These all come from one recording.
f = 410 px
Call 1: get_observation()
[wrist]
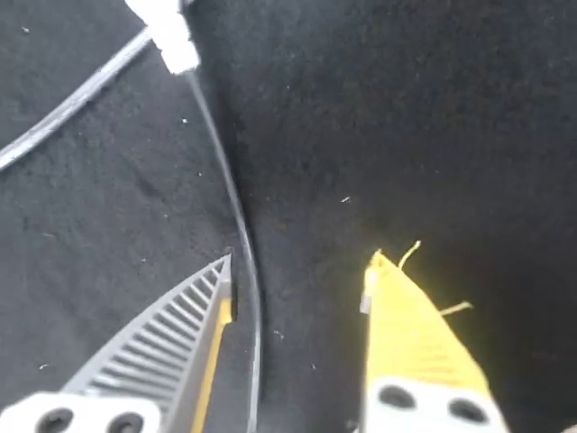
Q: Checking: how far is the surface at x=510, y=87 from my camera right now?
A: approximately 135mm
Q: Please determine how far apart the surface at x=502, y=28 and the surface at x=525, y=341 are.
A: approximately 110mm
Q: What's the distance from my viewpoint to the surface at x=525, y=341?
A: approximately 151mm
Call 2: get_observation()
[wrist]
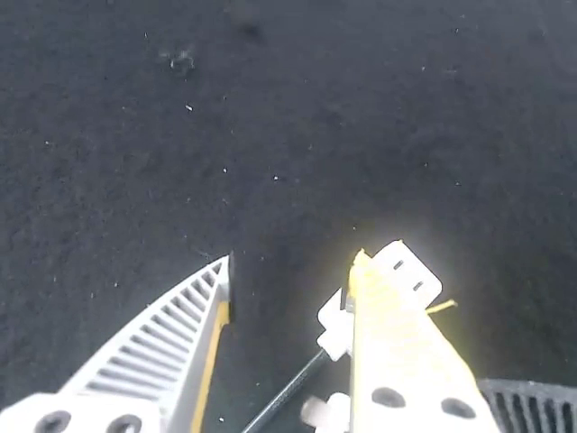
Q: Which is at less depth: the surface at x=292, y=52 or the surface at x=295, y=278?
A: the surface at x=295, y=278
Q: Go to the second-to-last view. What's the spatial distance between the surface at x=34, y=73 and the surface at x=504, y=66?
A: approximately 161mm
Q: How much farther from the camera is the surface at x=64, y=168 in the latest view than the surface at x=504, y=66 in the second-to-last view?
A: 81mm
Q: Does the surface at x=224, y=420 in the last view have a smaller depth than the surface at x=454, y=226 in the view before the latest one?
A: no
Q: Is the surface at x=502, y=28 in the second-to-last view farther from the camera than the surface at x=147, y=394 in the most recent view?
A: yes
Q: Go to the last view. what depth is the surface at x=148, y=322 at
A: approximately 94mm
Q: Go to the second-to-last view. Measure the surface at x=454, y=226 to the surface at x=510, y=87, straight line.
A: approximately 49mm
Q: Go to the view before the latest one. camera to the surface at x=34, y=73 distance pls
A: approximately 147mm
